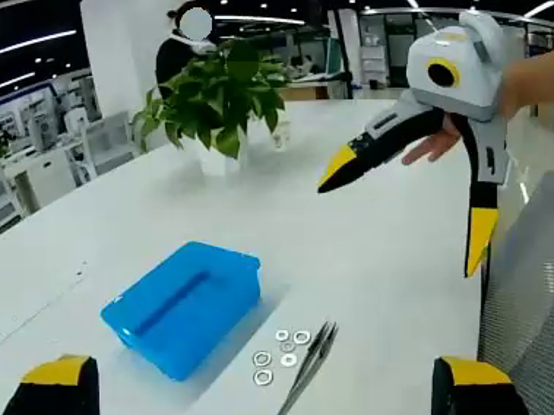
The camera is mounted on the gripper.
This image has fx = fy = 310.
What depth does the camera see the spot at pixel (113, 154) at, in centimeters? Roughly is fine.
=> Approx. 252 cm
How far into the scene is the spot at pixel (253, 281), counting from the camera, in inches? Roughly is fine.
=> Approx. 14 in
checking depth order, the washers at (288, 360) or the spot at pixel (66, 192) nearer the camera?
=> The washers at (288, 360)
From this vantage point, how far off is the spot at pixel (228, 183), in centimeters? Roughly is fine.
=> Approx. 74 cm
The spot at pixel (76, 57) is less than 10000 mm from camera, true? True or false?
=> True
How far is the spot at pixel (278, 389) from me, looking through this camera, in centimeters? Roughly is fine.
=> Approx. 25 cm
